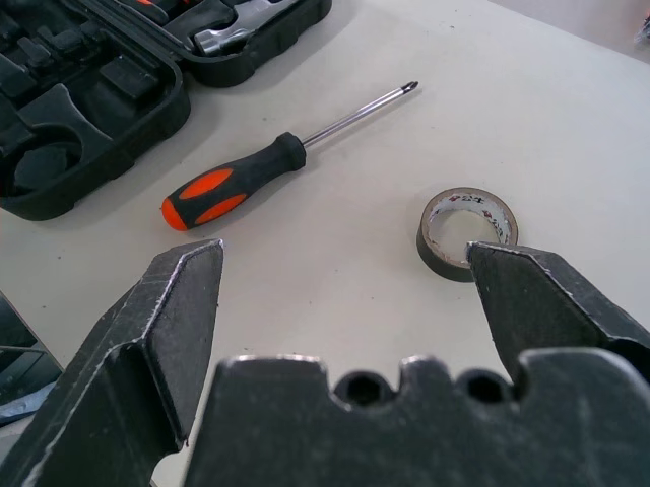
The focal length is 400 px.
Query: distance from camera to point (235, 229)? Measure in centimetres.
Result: About 24.3cm
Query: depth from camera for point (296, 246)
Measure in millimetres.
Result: About 236mm
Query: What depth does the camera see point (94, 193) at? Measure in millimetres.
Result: About 261mm
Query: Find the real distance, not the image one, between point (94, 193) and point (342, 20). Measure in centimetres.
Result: About 23.1cm
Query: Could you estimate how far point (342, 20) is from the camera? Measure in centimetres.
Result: About 32.6cm
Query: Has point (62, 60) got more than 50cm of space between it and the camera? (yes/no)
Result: No
